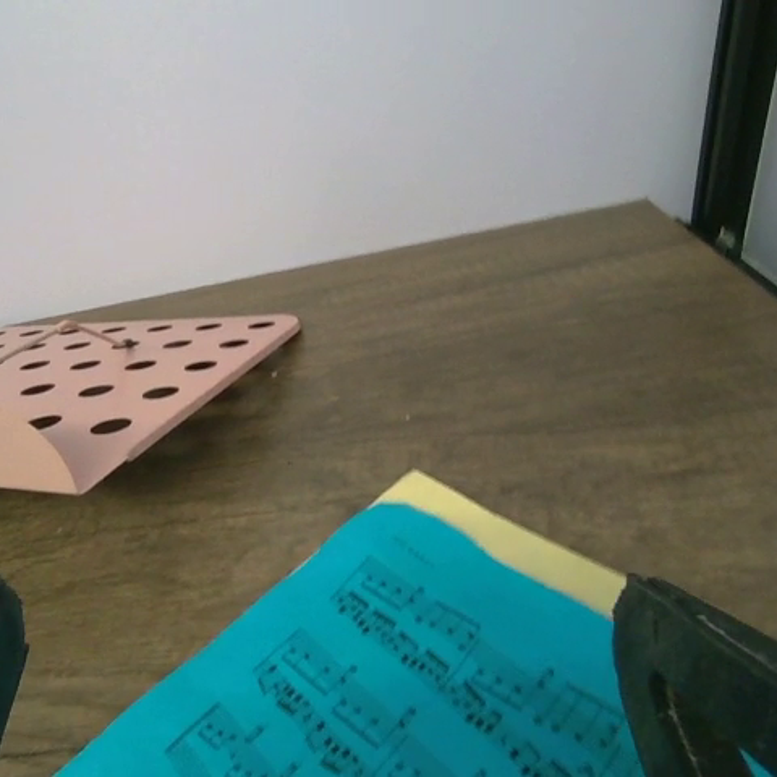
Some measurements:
fingertips to the blue page seen at x=405, y=656 along approach axis	0.094 m
shift to point the fingers at the blue page seen at x=405, y=656	0.032 m to the right, 0.112 m down
